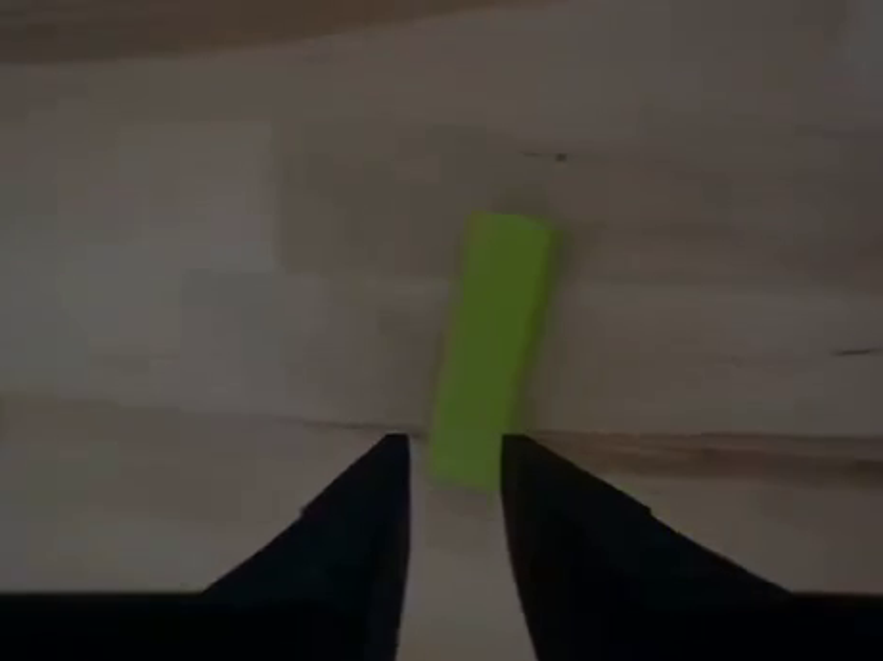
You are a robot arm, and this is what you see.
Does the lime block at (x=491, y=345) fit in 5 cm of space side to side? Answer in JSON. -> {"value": true}
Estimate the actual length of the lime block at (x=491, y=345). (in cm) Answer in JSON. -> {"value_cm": 7.8}
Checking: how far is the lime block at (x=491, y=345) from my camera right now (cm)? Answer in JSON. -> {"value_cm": 17.4}
